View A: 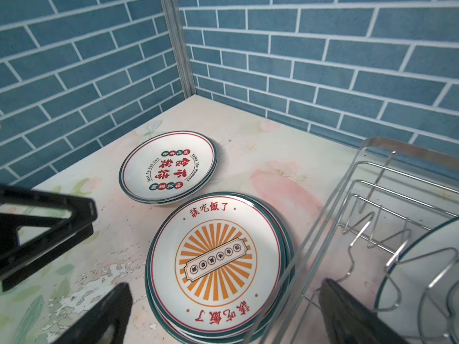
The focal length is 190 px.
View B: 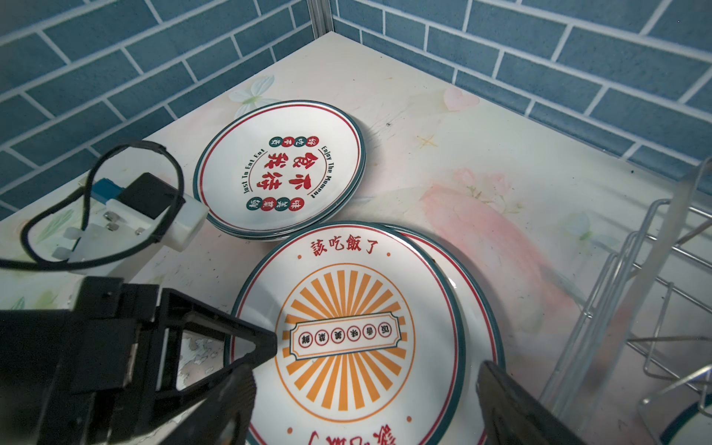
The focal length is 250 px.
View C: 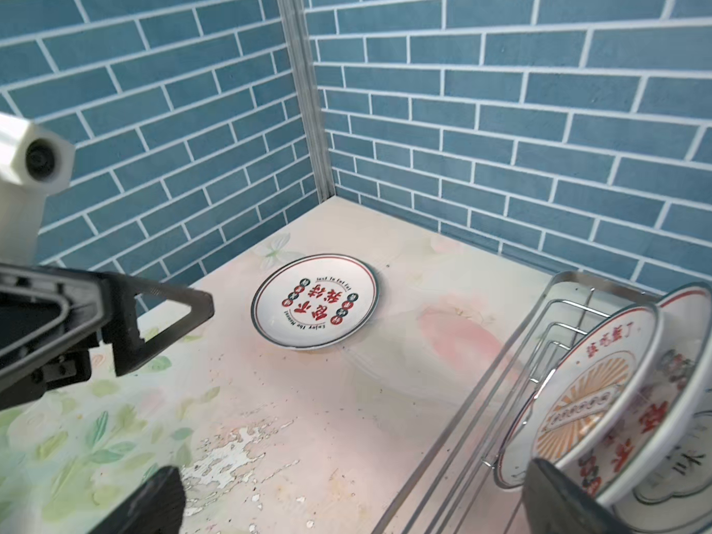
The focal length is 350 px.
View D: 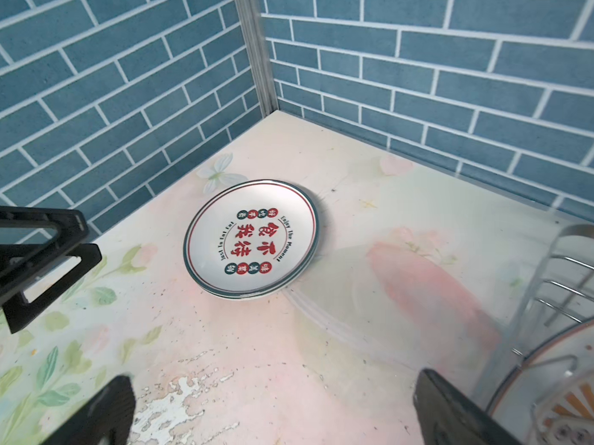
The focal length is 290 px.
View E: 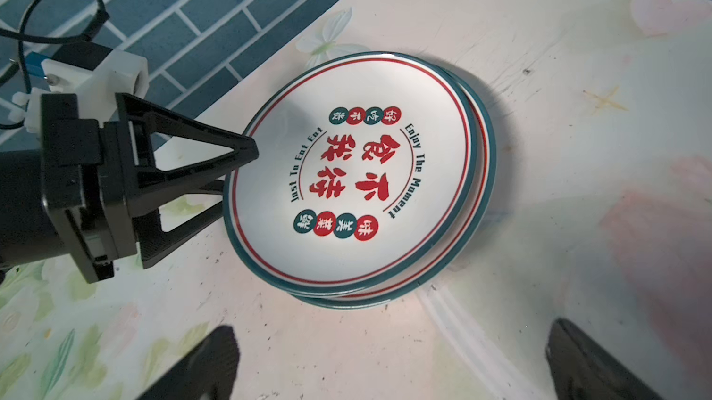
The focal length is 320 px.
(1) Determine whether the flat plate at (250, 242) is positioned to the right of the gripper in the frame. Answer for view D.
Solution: nope
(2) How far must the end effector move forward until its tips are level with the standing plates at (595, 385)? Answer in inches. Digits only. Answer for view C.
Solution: 4.9
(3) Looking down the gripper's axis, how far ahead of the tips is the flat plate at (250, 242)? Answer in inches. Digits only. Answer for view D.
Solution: 12.3
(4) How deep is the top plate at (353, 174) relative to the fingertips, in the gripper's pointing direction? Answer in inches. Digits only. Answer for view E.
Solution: 6.4
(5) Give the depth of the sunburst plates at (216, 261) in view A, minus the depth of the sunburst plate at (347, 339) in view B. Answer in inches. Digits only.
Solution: 2.2
